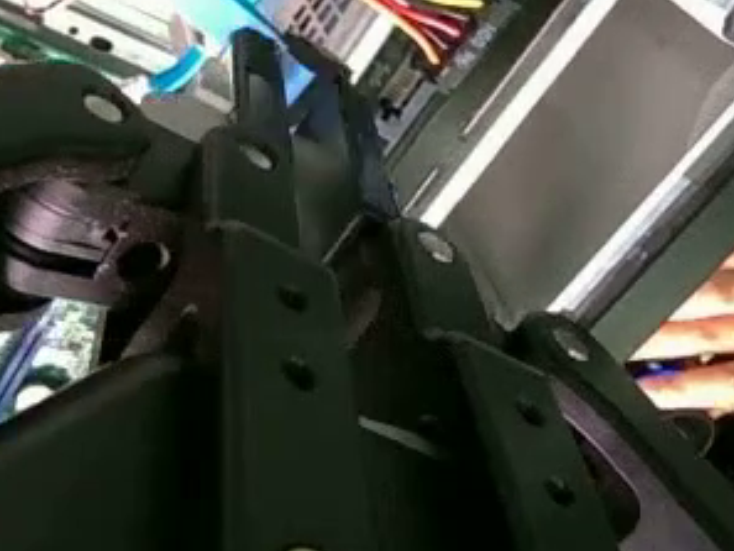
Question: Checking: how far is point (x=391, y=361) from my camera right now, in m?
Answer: Point (x=391, y=361) appears at a camera distance of 0.114 metres.

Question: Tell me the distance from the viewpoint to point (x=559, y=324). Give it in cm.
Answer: The estimated depth of point (x=559, y=324) from the camera is 13.2 centimetres.

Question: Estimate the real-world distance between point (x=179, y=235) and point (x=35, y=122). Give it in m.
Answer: A straight line from point (x=179, y=235) to point (x=35, y=122) would be 0.022 metres long.

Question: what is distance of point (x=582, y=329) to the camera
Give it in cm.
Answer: The range from the camera to point (x=582, y=329) is 13.3 centimetres.

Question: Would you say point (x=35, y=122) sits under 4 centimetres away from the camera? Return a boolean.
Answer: False

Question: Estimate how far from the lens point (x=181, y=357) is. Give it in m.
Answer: From the viewpoint of this photo, point (x=181, y=357) is 0.091 metres away.

